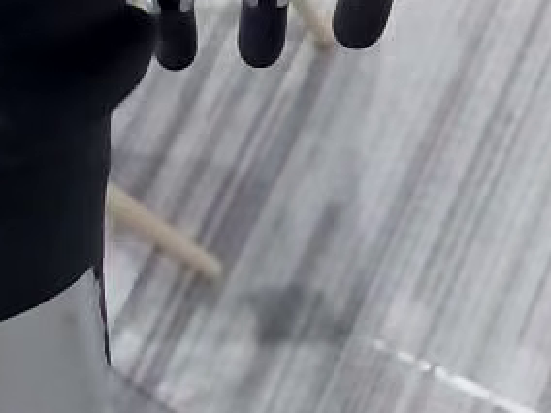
- Which of these is closer to the viewer: point (198, 223) or point (534, 245)?
- Should be point (534, 245).
- Is point (214, 146) at less than 100 cm from the camera?
- Yes
- Of the two, point (220, 158) and point (259, 10), which is closest to the camera?
- Point (259, 10) is the nearer one.
- Give an estimate of the distance between point (396, 39) and point (214, 146). Use cm.
- roughly 27.2 cm
- Tell me the distance between point (198, 223) and point (427, 49). Use cm.
- It comes to 35.6 cm.
- I'd like the distance from the camera to point (396, 39). Use cm.
- Estimated at 76.0 cm.
- the depth at point (427, 49) (cm)?
- It's about 73.8 cm away.
